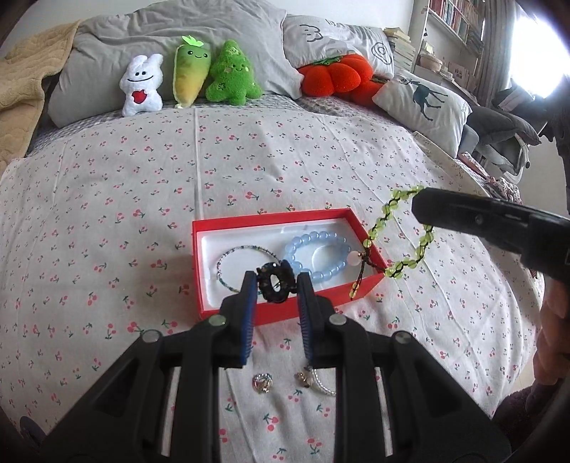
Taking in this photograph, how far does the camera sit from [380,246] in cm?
28.5

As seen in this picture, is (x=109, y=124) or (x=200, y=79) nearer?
(x=109, y=124)

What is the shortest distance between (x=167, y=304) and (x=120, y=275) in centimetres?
6.8

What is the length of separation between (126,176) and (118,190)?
1.30 inches

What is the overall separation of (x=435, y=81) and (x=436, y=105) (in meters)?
0.744

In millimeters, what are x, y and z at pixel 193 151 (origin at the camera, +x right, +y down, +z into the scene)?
(-141, -125, 344)

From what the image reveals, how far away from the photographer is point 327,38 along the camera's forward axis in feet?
2.207

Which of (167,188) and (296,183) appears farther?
(296,183)

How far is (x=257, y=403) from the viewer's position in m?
0.140

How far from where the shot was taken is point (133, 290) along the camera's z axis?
18.3 cm

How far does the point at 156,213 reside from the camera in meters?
0.254

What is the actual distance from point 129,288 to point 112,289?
21 millimetres

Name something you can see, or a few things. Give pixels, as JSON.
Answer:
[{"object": "grey chair", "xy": [505, 142]}]

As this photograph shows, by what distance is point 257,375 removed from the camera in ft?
0.521

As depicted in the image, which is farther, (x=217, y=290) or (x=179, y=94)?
(x=179, y=94)

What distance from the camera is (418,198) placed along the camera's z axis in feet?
0.311

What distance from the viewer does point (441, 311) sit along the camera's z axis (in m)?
0.217

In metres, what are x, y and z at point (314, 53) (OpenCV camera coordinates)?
(0.158, -0.703, 0.688)
